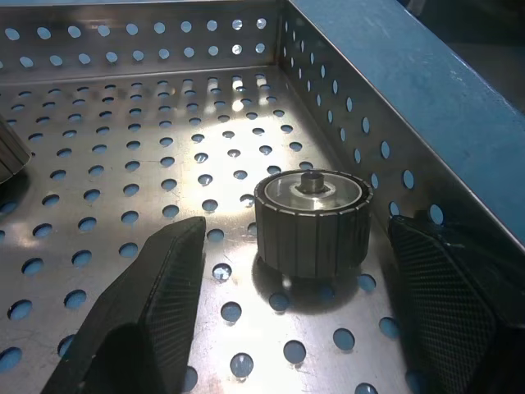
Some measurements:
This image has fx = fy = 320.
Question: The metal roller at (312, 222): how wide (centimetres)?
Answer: 3.5 centimetres

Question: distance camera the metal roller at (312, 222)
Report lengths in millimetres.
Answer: 90 millimetres

